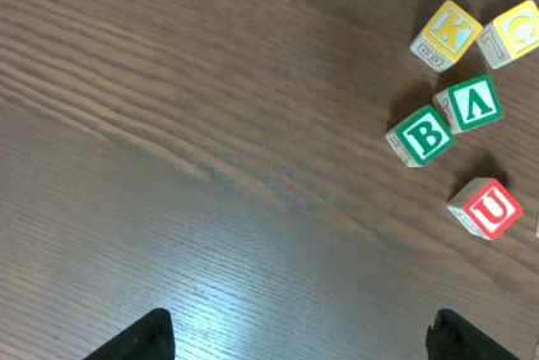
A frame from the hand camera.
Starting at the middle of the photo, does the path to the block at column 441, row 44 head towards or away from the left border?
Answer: away from
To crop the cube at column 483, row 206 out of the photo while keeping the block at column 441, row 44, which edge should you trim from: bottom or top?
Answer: bottom
